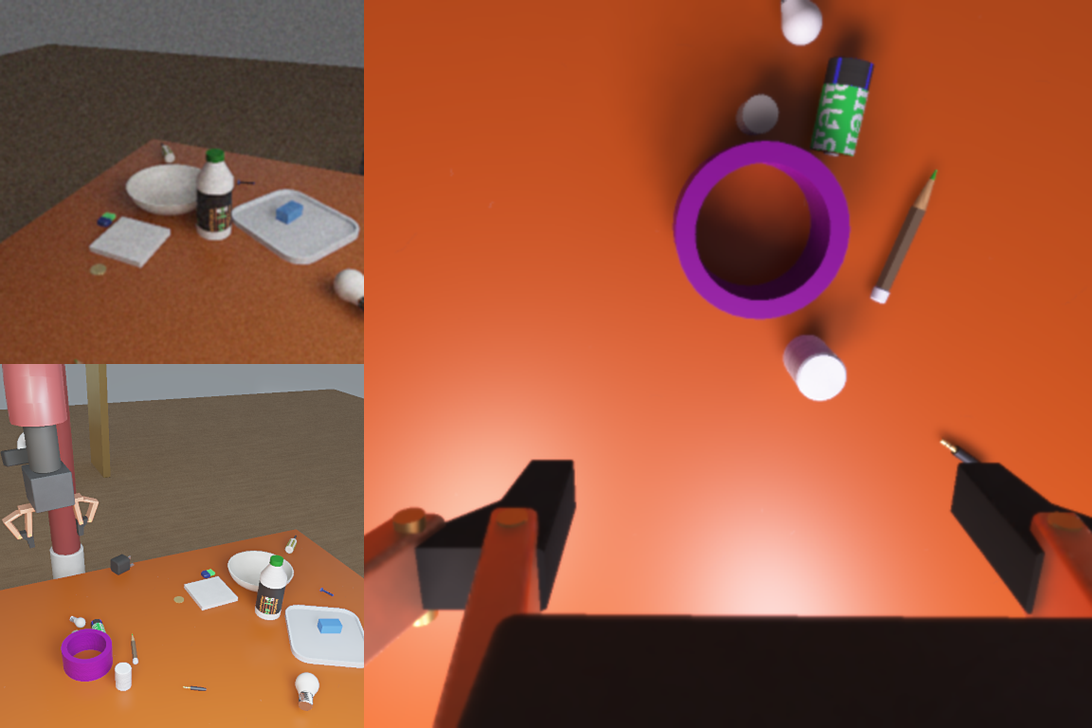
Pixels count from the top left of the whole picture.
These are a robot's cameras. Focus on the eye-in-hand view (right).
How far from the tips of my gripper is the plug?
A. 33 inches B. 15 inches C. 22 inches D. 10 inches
B
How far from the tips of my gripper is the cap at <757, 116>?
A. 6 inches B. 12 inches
B
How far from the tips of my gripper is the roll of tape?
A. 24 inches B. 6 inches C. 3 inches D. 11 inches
D
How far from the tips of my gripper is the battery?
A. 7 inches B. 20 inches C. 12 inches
C
